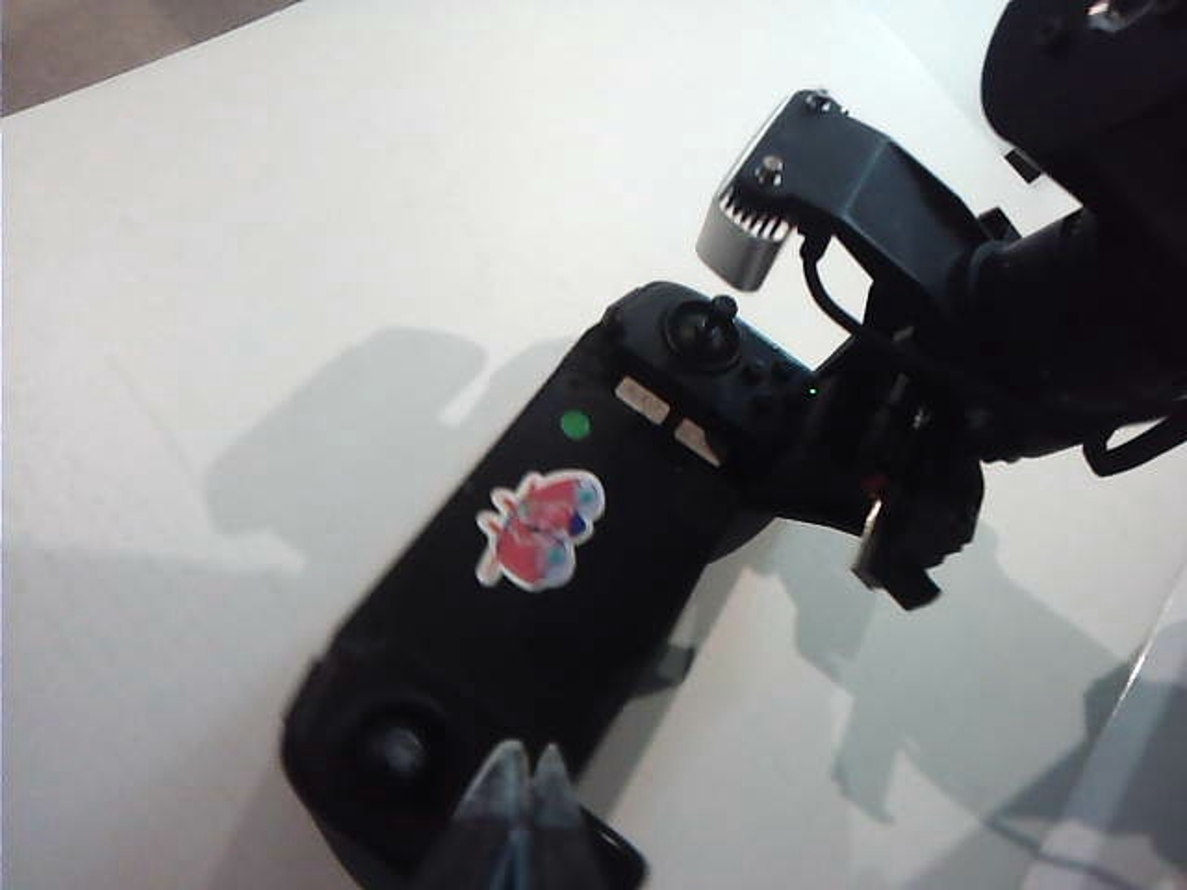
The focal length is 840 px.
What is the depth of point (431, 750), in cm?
21.9
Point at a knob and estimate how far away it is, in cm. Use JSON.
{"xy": [394, 751], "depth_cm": 21.6}
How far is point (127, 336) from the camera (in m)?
0.268
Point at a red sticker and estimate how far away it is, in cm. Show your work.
Pixel: (540, 529)
Edge pixels: (537, 592), (542, 474)
Size in the image = sqrt((542 - 537)**2 + (592 - 474)**2) = 118 px
Real size ~ 3.9 cm
Distance from the camera = focal length * real size / size in the image = 840 * 3.9 / 118 = 27.8 cm
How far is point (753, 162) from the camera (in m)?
0.225
